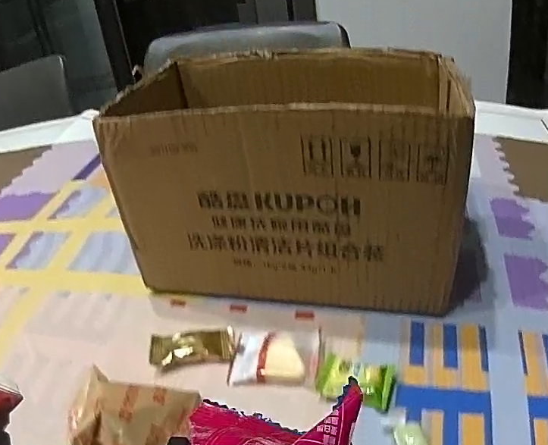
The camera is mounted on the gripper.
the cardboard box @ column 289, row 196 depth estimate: 0.280 m
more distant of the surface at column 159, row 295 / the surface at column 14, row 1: The surface at column 14, row 1
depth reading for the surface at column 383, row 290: 0.307 m
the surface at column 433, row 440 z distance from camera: 0.233 m
